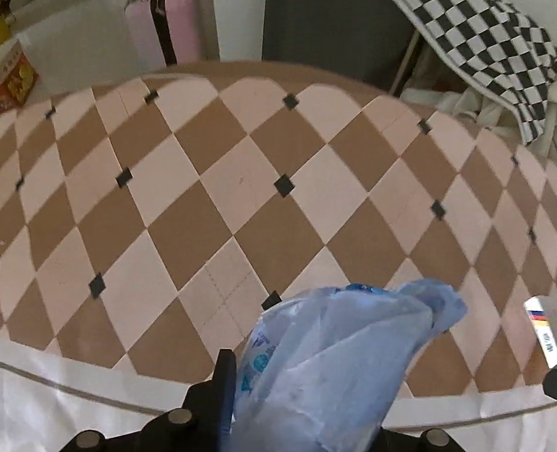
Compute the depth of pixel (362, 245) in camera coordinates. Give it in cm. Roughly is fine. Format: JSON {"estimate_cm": 20}
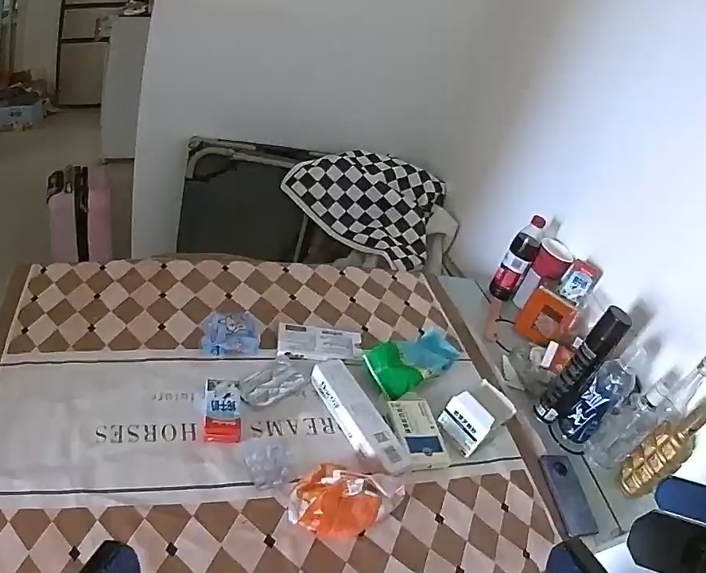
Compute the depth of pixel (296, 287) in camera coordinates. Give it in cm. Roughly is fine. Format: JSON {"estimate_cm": 93}
